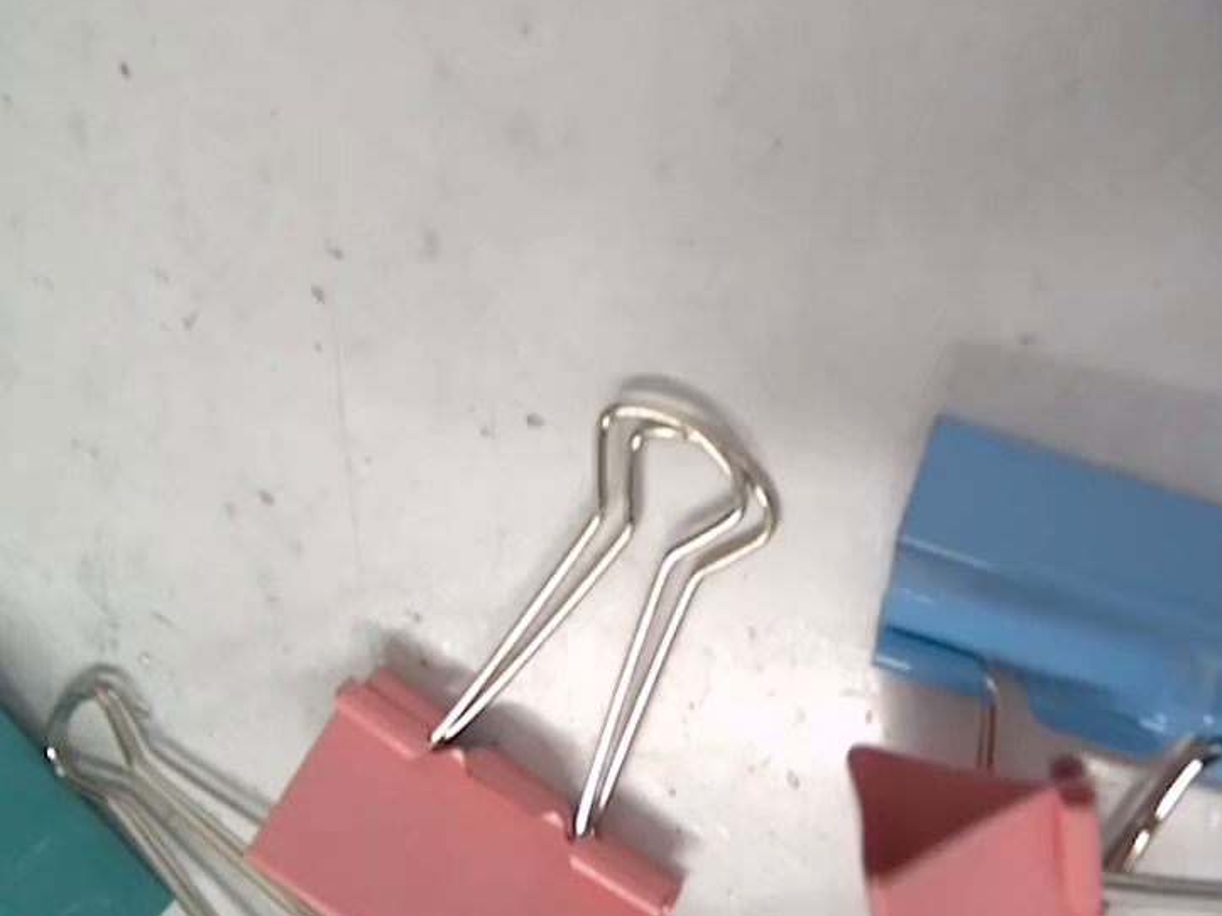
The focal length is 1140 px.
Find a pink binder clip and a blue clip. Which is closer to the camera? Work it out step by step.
Pink binder clip: at (474, 872), depth ≈ 14.6 cm
Blue clip: at (1173, 619), depth ≈ 11.0 cm
Depths: 11.0 < 14.6
Closer to the camera: blue clip
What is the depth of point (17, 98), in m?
0.143
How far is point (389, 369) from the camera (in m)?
0.140
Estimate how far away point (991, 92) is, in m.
0.112
